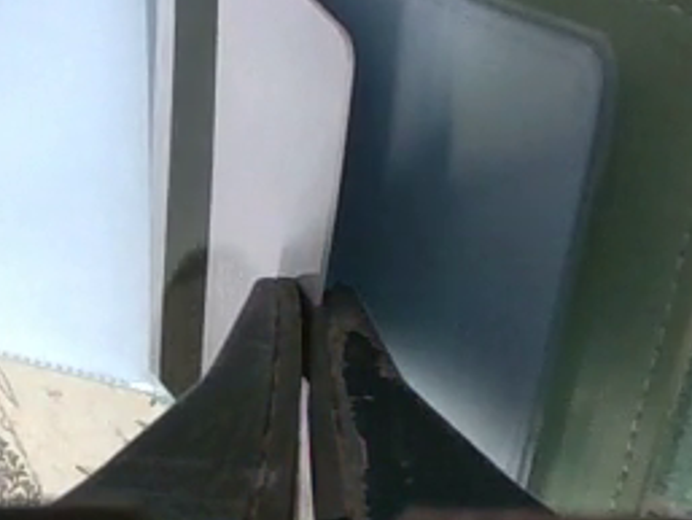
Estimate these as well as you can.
Query: For the surface at column 617, row 408 and the surface at column 200, row 413, which is farther from the camera?
Result: the surface at column 617, row 408
Query: What distance separates the surface at column 617, row 408 from the surface at column 539, row 36?
Result: ~47 millimetres
Query: Depth to the surface at column 669, row 66, please.
Result: ~126 millimetres
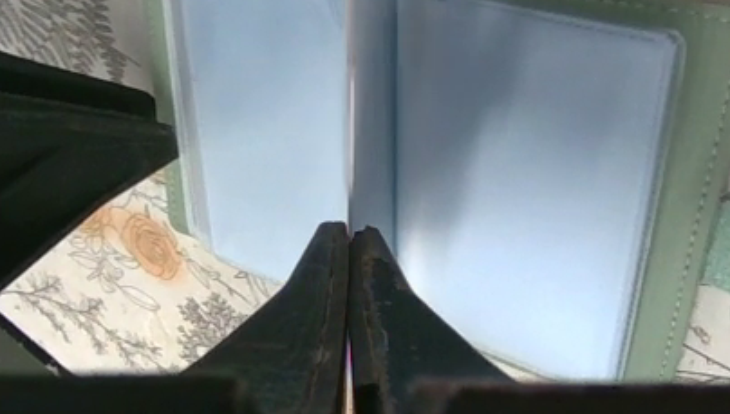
Query: What distance separates the surface at column 275, row 219 from the surface at column 562, row 31?
Result: ~103 millimetres
Query: Depth to the surface at column 562, row 31, please.
Result: ~160 millimetres
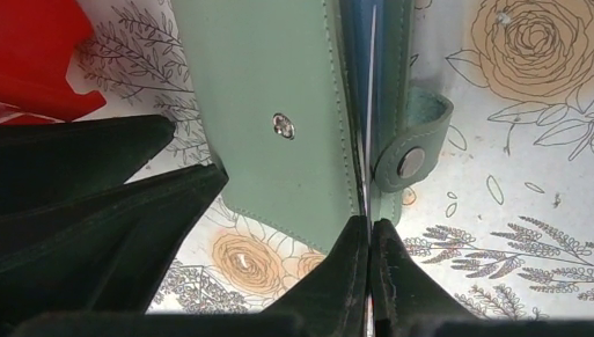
Query: What distance separates the surface at column 107, row 163 from the surface at column 29, row 192?
Result: ~28 millimetres
Query: Depth to the surface at column 29, row 192, please.
Result: ~197 millimetres
